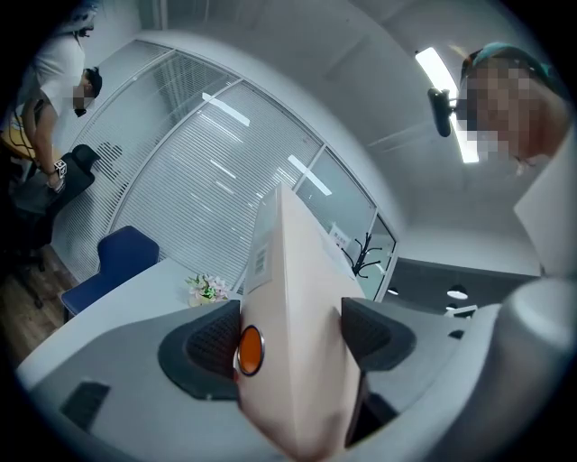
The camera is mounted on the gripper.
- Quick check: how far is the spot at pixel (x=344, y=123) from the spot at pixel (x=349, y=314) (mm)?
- approx 2012mm
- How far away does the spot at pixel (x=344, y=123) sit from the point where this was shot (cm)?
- Its depth is about 135.7cm.
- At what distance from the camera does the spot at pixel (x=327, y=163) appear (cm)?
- Estimated at 126.4cm.
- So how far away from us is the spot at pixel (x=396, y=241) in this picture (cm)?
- 191.6cm, roughly.
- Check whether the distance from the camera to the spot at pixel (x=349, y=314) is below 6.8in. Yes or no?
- Yes
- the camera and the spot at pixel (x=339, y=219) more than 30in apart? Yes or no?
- Yes
